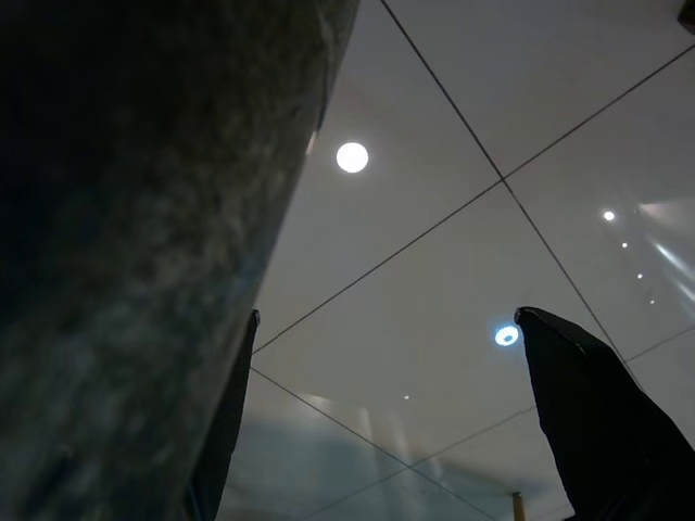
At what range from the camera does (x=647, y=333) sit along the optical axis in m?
0.921

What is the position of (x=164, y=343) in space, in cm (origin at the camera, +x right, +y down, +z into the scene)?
(-3.2, 1.5, 7.7)

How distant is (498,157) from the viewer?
75.2 cm

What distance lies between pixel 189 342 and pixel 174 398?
0.042 feet

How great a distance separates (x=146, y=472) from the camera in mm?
63

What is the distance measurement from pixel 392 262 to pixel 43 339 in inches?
30.47

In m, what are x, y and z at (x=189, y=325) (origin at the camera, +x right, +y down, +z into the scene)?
(-0.030, 0.013, 0.084)

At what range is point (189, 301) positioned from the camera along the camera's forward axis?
9.5 centimetres

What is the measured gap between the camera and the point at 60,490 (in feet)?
0.198

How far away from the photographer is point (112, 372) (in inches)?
2.71

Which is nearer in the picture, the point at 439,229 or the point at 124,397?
the point at 124,397

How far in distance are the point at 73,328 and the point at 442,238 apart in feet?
2.535

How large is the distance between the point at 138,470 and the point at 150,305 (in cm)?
4.3

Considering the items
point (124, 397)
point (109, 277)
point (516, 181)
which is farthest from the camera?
point (516, 181)

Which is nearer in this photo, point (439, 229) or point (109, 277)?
point (109, 277)

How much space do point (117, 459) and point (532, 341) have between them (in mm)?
83

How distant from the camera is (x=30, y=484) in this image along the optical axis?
0.199 feet

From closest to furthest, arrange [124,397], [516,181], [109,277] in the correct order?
1. [124,397]
2. [109,277]
3. [516,181]

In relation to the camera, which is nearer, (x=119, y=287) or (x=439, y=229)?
(x=119, y=287)

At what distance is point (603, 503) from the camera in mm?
75

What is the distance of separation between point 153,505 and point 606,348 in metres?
0.077

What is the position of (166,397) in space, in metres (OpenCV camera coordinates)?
(-0.028, 0.022, 0.070)

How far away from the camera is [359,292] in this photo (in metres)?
0.860
